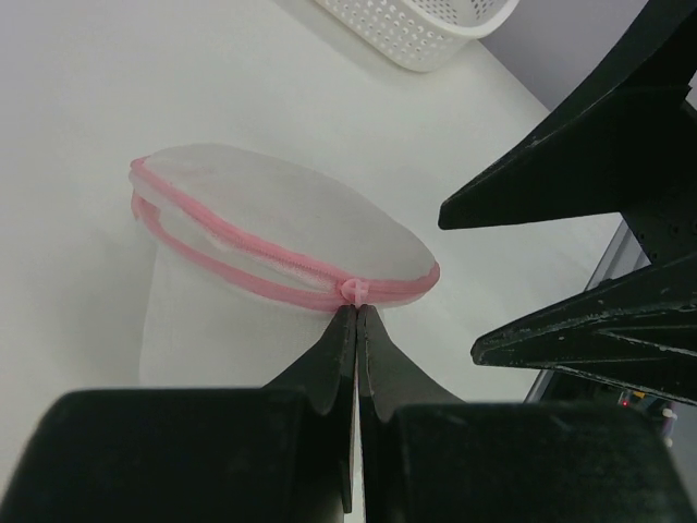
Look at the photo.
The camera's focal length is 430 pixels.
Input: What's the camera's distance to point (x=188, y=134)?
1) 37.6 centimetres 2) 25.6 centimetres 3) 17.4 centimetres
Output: 1
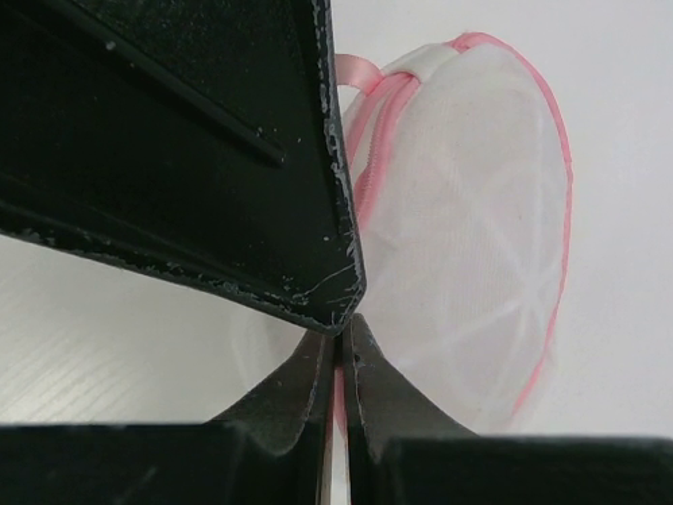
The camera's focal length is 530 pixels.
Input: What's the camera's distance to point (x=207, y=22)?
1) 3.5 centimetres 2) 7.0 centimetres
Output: 2
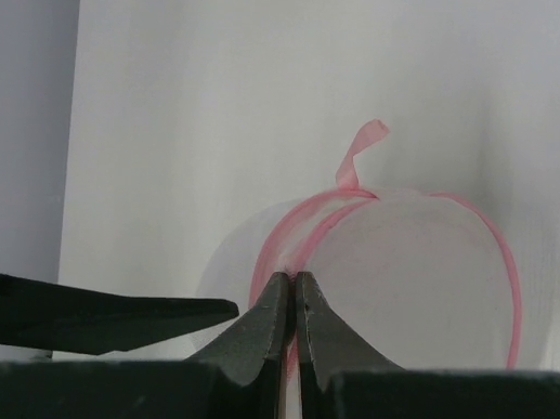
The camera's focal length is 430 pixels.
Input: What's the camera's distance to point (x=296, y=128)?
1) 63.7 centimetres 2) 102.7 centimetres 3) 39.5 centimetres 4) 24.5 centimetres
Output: 3
